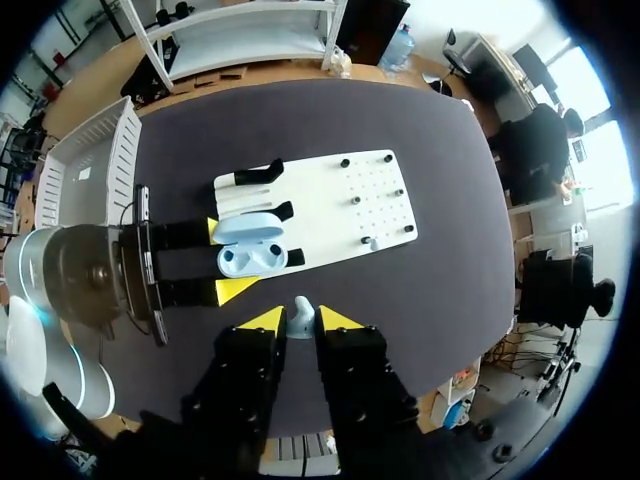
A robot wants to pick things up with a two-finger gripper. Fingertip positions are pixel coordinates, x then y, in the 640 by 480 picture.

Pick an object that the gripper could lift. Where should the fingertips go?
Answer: [[358, 249], [376, 237]]

